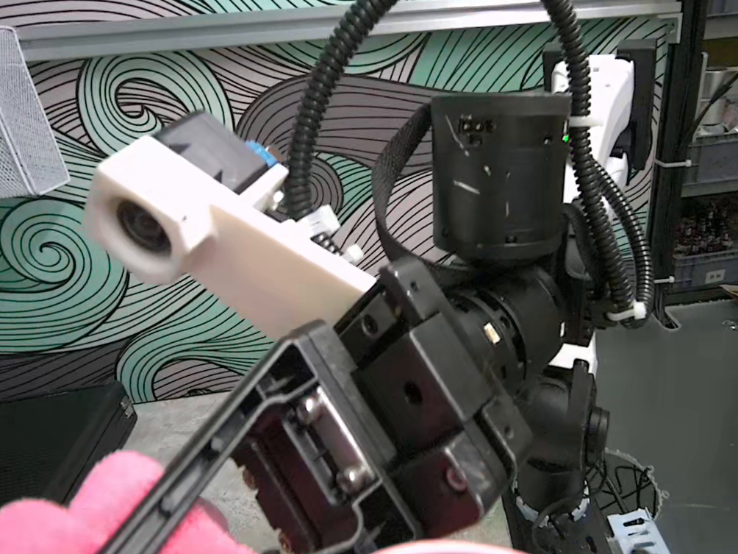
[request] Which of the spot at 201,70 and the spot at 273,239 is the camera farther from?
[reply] spot at 201,70
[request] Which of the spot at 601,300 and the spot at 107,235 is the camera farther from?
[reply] spot at 601,300
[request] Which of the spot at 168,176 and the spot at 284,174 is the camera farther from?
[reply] spot at 284,174
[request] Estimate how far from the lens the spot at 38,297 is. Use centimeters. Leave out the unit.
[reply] 73.8
